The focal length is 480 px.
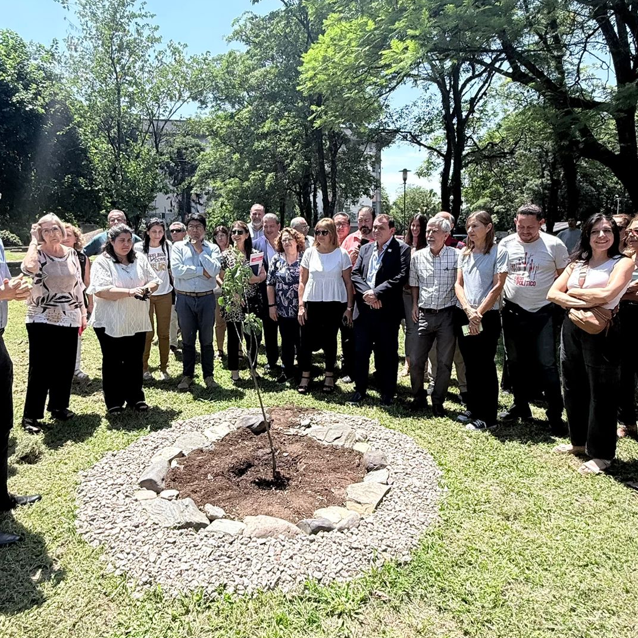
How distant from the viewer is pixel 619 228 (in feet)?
15.6

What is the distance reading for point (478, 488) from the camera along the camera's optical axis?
13.4 ft

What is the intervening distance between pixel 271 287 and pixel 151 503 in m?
3.55

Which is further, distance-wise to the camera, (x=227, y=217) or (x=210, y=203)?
(x=210, y=203)

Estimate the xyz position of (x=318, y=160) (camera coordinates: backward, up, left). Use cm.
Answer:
(-2340, 787, 6)

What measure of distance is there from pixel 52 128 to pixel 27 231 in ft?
34.9

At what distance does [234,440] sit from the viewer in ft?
15.3

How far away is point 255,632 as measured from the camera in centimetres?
266

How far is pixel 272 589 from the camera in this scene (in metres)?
2.93

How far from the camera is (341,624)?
2.73m

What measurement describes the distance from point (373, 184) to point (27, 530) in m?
26.5

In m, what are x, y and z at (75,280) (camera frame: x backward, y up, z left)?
(-4.96, 0.42, 2.59)

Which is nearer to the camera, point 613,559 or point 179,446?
point 613,559

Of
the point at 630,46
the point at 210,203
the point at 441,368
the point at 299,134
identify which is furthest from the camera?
the point at 210,203

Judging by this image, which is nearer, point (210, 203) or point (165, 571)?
point (165, 571)

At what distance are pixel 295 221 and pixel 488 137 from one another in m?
18.7

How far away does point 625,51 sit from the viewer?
9.08m

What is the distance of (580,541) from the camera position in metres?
3.42

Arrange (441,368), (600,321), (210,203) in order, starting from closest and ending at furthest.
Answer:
(600,321) < (441,368) < (210,203)

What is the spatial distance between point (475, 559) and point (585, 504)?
47.3 inches

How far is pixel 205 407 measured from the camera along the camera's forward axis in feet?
18.7

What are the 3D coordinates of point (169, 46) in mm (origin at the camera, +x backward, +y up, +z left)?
(-25586, 15163, 8313)

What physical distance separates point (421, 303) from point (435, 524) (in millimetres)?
2527
